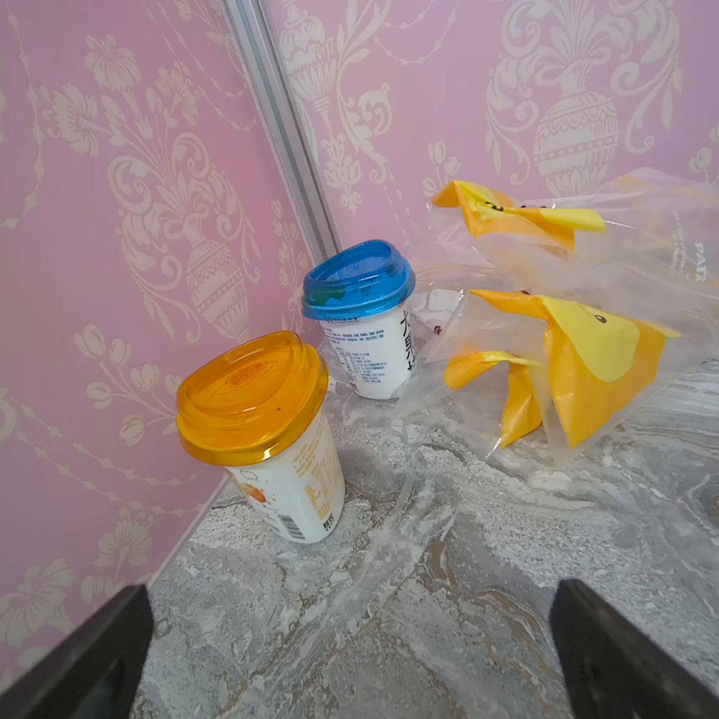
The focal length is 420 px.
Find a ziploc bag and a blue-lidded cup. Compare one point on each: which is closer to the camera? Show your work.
Ziploc bag: pixel (587, 342), depth ≈ 23.5 cm
Blue-lidded cup: pixel (360, 287), depth ≈ 31.6 cm
Depths: 23.5 < 31.6
Closer: ziploc bag
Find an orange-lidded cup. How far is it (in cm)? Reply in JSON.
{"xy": [252, 424], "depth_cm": 21.7}
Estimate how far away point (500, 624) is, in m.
0.206
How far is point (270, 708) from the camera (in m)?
0.208
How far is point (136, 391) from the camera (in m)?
0.357
